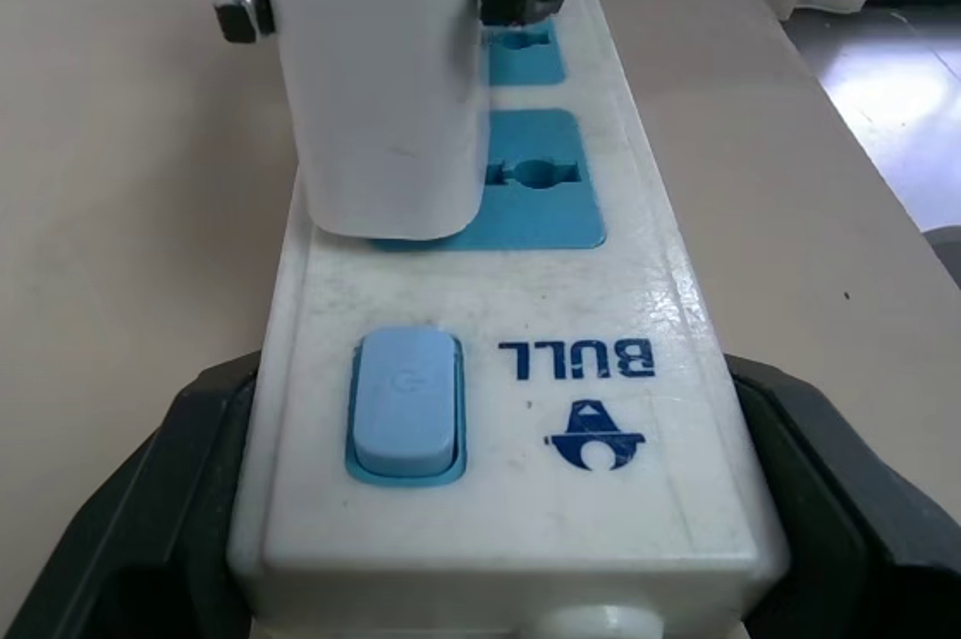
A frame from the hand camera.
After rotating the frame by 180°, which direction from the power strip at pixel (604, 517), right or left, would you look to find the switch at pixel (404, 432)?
right
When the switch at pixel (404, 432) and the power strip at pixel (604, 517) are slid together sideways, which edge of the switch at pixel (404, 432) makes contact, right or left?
right
